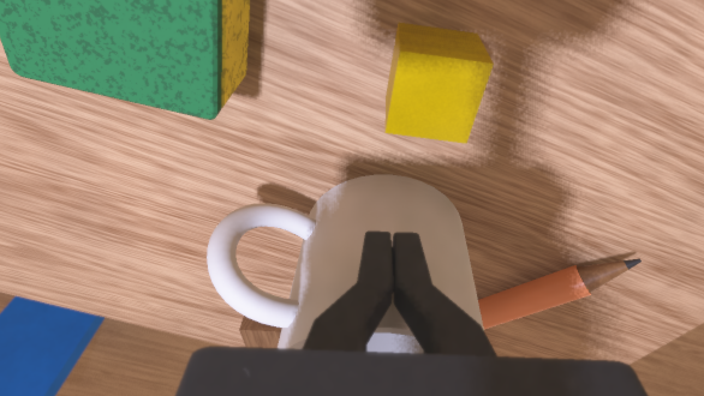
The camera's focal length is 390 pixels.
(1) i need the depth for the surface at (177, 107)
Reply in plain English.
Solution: Maybe 4.8 in.
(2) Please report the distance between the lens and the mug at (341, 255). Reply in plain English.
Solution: That's 5.7 in.
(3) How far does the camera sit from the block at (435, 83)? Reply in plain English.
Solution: About 4.6 in from the camera.
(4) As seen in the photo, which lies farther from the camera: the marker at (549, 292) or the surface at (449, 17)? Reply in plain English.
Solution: The marker at (549, 292) is farther.
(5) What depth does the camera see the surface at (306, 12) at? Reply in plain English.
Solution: Approximately 5.2 in.
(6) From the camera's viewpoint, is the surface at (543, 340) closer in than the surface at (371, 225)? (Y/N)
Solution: N
